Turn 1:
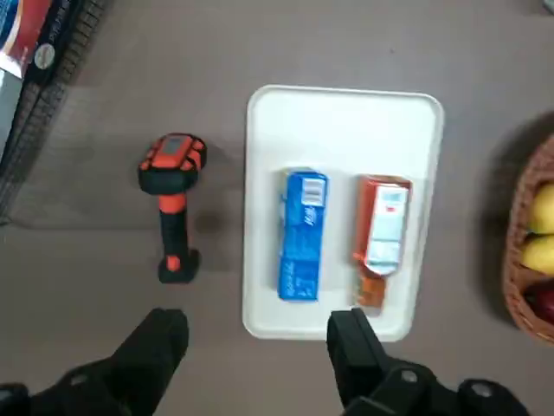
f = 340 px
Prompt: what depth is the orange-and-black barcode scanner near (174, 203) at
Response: 40.4 cm

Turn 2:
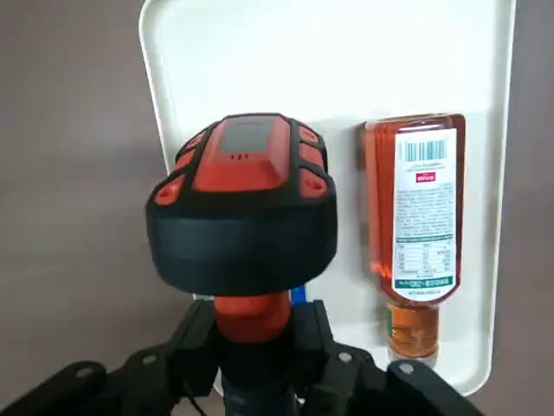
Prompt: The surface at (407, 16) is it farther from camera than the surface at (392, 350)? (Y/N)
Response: N

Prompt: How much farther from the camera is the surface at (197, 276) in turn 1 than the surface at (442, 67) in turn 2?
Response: 26.8 cm

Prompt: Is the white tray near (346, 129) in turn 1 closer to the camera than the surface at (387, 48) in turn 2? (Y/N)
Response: N

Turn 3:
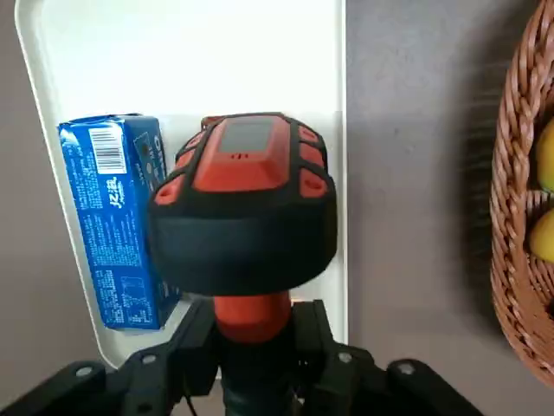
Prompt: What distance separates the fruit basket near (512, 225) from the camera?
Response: 21.7 cm

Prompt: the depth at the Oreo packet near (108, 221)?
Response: 26.1 cm

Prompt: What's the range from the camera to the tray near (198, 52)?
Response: 27.0 cm

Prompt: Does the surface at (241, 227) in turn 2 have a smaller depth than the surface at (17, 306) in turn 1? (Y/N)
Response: Y

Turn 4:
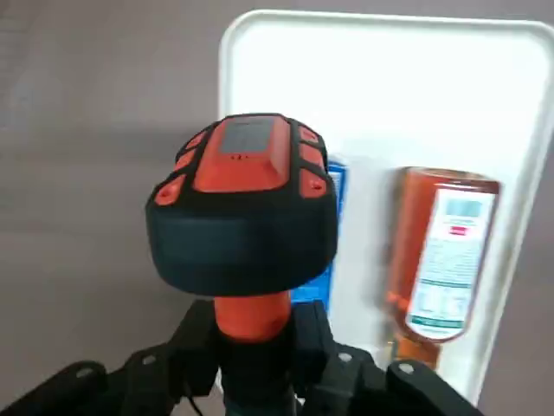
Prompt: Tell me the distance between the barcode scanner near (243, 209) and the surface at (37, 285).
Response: 39.0 cm

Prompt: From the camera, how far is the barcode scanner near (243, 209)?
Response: 8.2 cm

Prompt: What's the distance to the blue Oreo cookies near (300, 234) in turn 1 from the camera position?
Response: 44.2 cm

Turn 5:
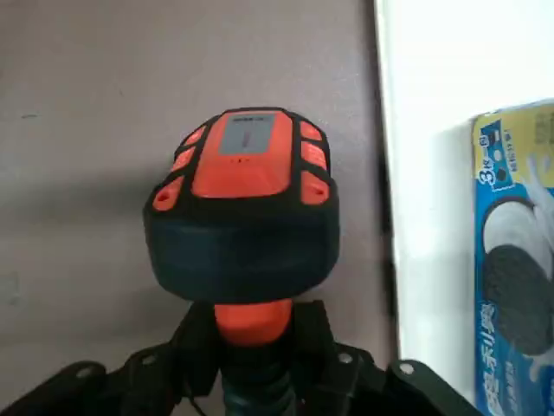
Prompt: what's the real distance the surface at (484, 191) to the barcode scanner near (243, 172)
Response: 14.2 cm

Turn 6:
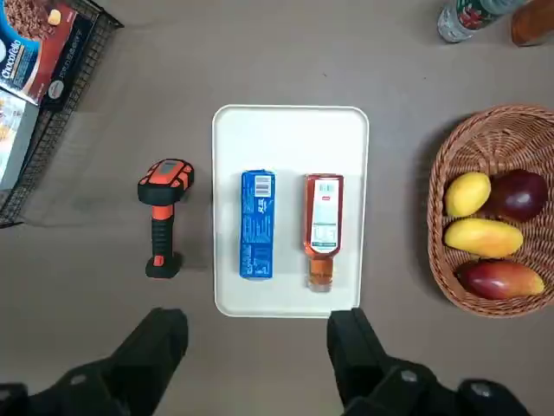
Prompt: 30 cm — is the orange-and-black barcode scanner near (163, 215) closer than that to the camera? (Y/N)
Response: N

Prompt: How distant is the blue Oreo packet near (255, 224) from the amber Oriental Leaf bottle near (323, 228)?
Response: 10.9 cm

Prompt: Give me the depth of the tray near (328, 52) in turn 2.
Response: 25.1 cm

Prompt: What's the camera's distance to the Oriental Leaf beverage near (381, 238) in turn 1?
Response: 44.0 cm

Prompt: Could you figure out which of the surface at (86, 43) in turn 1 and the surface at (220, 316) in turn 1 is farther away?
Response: the surface at (220, 316) in turn 1

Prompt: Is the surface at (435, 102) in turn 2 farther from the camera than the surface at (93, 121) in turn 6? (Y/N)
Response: N

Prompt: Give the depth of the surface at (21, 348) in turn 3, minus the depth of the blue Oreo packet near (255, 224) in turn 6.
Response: -15.3 cm

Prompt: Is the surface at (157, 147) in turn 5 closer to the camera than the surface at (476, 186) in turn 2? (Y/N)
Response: Y

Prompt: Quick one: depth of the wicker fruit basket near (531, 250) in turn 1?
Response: 46.6 cm

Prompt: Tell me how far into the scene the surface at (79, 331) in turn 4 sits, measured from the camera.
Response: 37.3 cm

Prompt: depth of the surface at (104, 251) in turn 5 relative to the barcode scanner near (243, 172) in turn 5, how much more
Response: 10.4 cm

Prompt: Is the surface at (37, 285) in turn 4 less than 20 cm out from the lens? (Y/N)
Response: N

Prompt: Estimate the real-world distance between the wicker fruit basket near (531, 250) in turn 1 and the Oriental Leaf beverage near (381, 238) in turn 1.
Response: 22.3 cm

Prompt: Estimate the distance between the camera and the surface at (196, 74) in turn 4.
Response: 28.8 cm

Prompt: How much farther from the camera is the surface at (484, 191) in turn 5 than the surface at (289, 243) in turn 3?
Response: 9.2 cm

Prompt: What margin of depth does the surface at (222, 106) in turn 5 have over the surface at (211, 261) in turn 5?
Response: 9.9 cm

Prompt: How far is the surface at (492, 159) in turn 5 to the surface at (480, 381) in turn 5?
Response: 13.2 cm

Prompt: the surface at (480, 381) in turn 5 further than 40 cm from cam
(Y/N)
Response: N

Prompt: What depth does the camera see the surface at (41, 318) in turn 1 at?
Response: 53.1 cm

